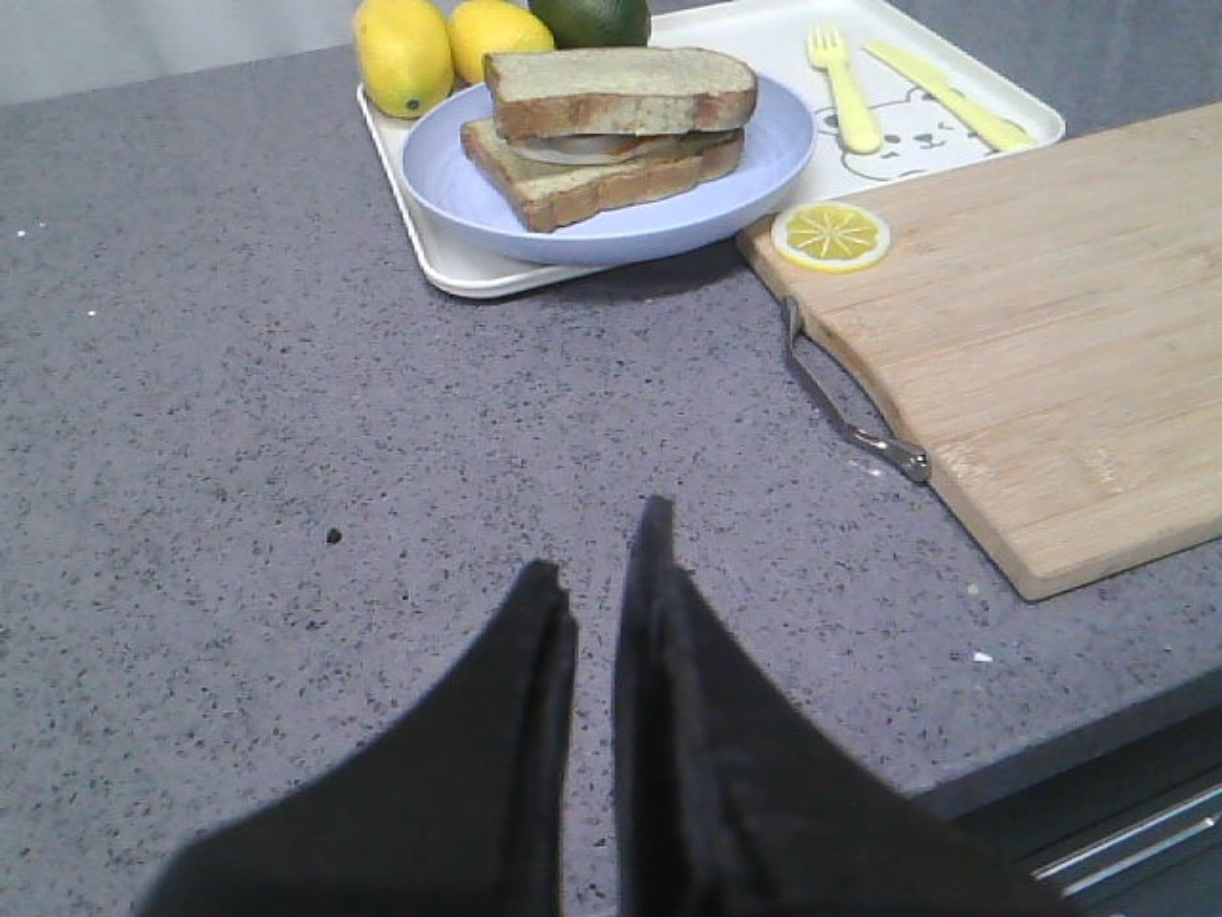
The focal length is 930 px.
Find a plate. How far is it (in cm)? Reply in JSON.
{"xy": [451, 190], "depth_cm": 52.3}
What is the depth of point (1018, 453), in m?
0.357
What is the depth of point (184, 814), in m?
0.289
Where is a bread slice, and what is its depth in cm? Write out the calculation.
Location: (579, 90)
Edges: (492, 94), (757, 87)
Apparent span = √((757 - 492)² + (94 - 87)²) = 265 px
True span ≈ 13.4 cm
Distance = focal length × true span / apparent span = 930 × 13.4 / 265 = 47.0 cm
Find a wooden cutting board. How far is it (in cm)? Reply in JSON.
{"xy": [1033, 333], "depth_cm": 40.7}
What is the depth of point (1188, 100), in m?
0.583
